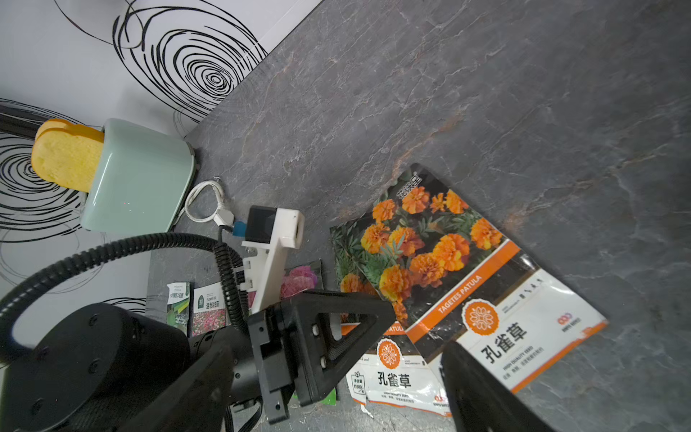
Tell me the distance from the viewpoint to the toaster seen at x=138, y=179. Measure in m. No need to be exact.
0.49 meters

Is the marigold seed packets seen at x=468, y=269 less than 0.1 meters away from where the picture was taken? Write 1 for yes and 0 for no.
0

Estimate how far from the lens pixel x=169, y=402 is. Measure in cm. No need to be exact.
6 centimeters

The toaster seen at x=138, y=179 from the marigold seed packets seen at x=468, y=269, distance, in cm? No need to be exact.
60 centimeters

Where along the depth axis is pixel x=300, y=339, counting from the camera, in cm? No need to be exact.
17 centimeters

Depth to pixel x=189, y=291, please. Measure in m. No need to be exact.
0.51 meters

